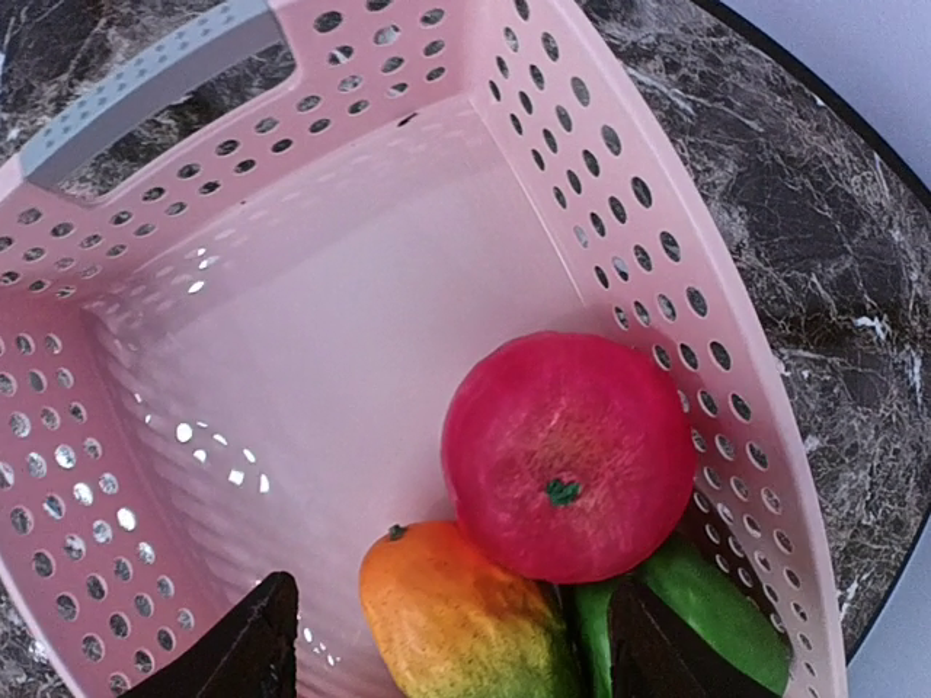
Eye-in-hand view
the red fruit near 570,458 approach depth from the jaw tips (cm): 2.9
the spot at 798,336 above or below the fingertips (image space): above
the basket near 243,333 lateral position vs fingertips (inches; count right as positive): -3.1
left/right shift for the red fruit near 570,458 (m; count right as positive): +0.028
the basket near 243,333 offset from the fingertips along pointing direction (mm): 97
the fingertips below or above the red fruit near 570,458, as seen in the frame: below
